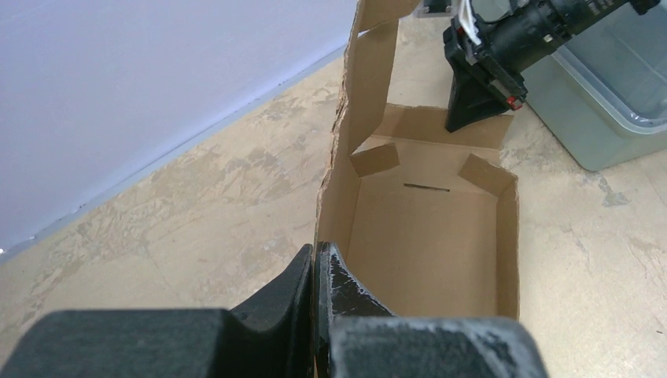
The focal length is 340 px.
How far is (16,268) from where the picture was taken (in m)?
0.484

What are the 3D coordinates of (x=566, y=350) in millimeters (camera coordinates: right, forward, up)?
(240, 352, -166)

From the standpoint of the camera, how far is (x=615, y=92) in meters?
0.357

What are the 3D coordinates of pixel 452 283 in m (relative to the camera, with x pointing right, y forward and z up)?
(0.133, 0.392, -0.107)

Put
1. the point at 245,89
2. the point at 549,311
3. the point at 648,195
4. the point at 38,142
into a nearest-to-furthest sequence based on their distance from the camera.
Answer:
1. the point at 549,311
2. the point at 648,195
3. the point at 38,142
4. the point at 245,89

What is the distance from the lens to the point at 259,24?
20.42 inches

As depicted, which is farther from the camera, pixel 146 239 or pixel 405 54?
pixel 405 54

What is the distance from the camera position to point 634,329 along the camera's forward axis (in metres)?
0.353

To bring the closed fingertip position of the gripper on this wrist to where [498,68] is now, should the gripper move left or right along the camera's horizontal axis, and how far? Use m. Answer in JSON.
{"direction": "right", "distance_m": 0.159}

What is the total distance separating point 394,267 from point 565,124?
29.2cm

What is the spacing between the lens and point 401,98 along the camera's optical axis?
54.0 centimetres

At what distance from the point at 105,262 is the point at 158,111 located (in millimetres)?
233

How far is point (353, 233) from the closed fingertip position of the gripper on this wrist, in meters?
0.285

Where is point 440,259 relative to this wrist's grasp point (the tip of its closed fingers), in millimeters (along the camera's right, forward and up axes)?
(131, 257, -57)

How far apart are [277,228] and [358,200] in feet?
0.383

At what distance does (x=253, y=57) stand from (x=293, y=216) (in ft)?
0.908

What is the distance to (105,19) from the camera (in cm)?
39.8

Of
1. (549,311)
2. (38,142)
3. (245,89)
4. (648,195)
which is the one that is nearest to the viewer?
(549,311)

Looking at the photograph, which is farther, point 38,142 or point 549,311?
point 38,142

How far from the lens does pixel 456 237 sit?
0.414 m

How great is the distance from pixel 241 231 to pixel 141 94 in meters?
0.247

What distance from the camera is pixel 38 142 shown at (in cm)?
44.3

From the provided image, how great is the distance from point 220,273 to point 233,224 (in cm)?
7.0

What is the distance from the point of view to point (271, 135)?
21.22 inches

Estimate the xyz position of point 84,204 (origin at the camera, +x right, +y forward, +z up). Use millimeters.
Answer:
(-401, 526, -19)

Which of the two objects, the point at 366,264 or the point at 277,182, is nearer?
the point at 366,264

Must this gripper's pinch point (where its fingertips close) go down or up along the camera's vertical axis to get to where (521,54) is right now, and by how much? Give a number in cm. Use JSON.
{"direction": "up", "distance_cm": 15.3}
